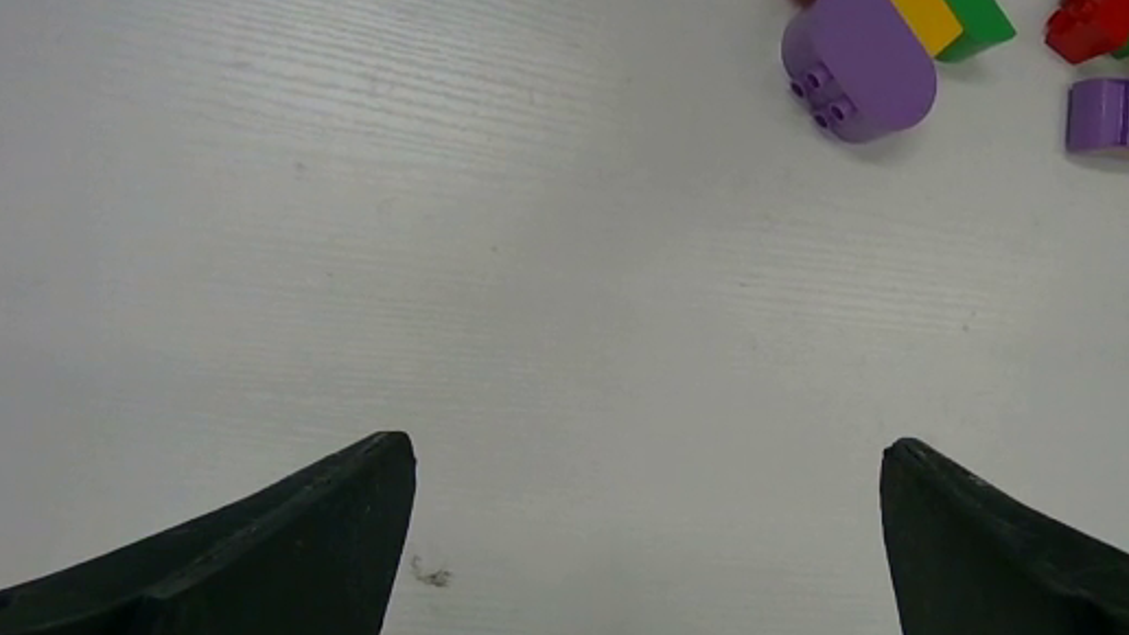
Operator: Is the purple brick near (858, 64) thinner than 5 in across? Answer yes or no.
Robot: Yes.
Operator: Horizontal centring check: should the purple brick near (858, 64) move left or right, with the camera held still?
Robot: Left.
